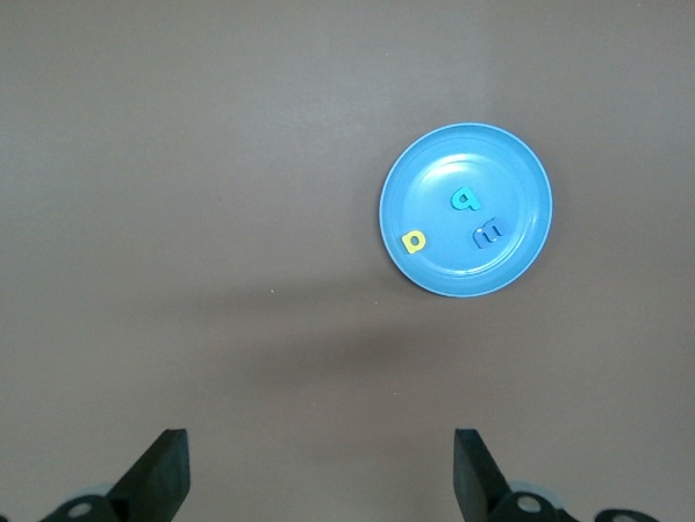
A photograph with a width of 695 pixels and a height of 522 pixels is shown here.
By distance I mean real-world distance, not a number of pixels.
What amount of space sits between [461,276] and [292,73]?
0.302 m

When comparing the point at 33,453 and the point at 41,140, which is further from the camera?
the point at 33,453

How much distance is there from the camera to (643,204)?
53.8 centimetres

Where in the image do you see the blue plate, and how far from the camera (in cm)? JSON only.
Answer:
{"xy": [442, 265], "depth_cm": 53.7}

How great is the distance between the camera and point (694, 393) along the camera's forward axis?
1.900 feet

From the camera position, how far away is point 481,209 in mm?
529

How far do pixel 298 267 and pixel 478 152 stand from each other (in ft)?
0.815

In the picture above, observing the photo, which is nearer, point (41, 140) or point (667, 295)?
point (41, 140)

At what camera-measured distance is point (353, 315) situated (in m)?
0.551

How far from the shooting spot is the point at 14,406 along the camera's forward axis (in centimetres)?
55.9

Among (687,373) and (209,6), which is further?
(687,373)

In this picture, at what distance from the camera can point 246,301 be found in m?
0.545

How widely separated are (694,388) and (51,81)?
0.867 metres

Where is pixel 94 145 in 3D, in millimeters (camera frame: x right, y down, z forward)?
(-287, -131, 513)

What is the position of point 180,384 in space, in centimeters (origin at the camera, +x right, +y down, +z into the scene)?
(-20.8, 15.4, 56.0)

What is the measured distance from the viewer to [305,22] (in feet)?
1.632

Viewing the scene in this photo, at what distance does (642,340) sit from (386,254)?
13.71 inches

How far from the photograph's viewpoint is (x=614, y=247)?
54.5cm
